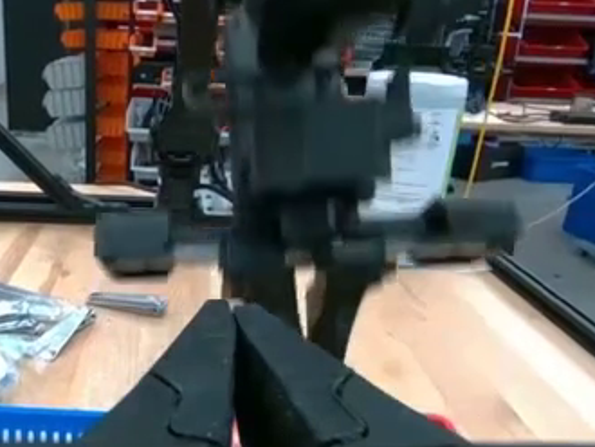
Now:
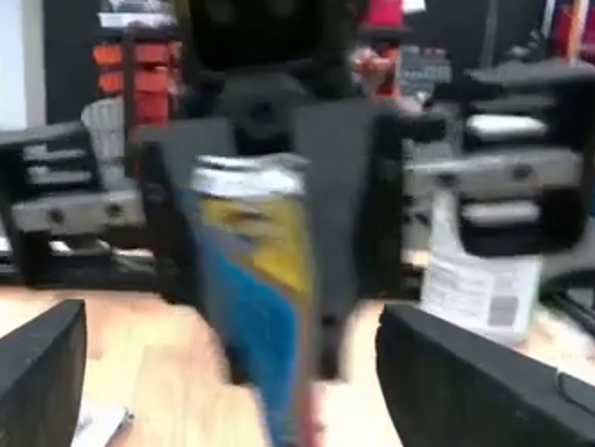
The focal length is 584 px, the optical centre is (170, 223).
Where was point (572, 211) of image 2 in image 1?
moved
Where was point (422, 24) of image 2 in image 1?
out of view
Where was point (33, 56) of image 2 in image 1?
out of view
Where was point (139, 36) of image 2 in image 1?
out of view
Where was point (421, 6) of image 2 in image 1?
out of view
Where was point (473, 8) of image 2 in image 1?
out of view
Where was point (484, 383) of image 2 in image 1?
on the gripper
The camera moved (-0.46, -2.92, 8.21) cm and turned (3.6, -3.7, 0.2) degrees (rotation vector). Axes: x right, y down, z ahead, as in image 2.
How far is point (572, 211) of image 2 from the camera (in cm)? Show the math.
Match in image 1: it moved, so can't triangulate
Estimated depth ≈ 16.8 cm
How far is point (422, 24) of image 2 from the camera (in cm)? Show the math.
Match in image 1: out of view, so can't triangulate
Estimated depth ≈ 433.3 cm
